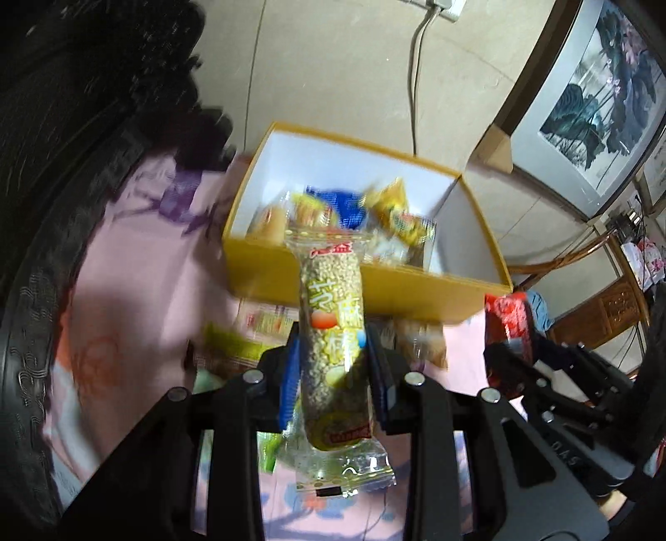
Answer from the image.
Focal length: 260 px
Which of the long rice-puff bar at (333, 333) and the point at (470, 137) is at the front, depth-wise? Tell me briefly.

Closer: the long rice-puff bar at (333, 333)

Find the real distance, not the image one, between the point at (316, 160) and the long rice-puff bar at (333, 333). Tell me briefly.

roughly 33.5 cm

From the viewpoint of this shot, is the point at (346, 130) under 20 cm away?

No

